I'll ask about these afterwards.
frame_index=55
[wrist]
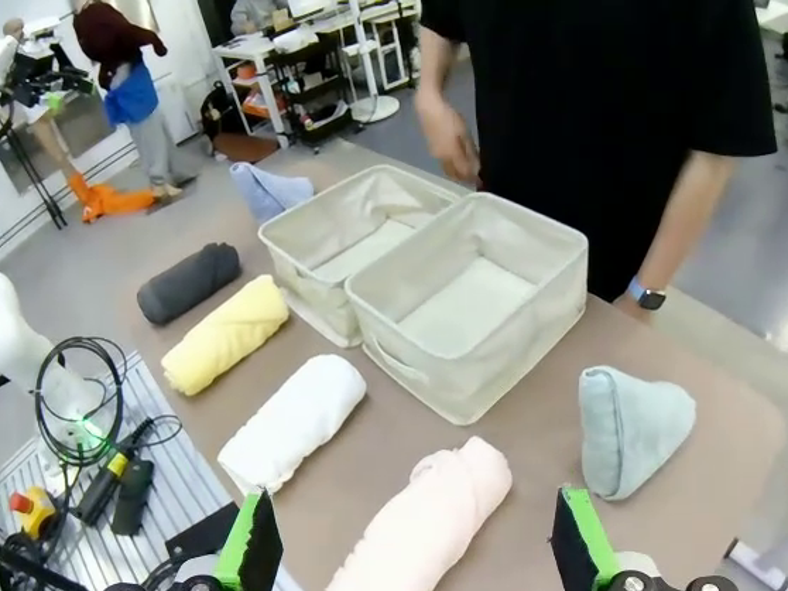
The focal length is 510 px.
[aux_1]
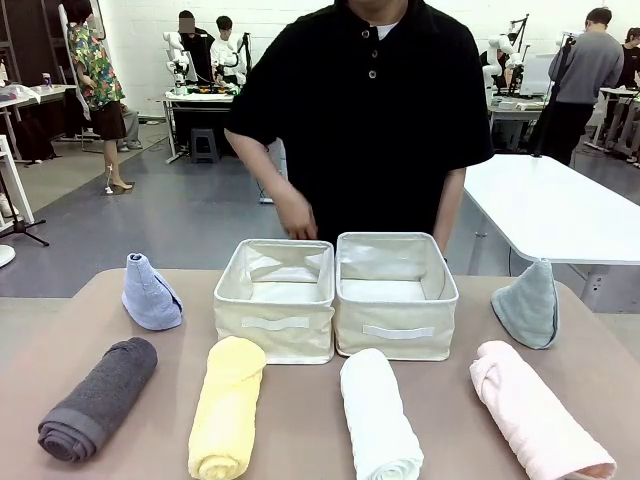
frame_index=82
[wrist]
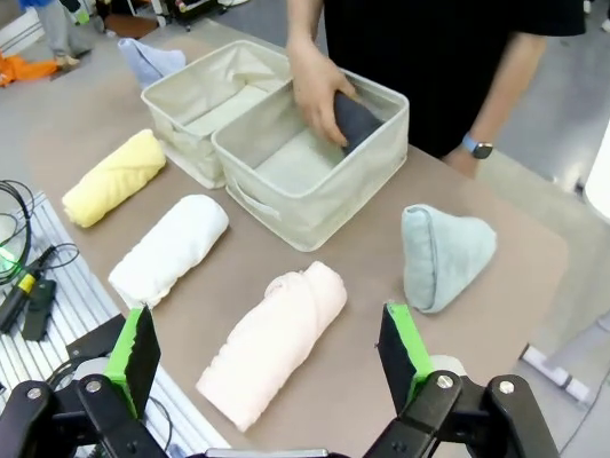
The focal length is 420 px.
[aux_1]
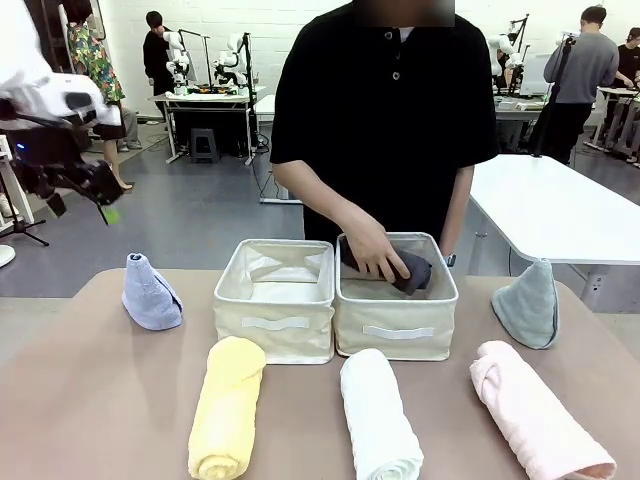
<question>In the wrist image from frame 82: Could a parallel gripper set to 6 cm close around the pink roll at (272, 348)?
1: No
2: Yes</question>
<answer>1: No</answer>
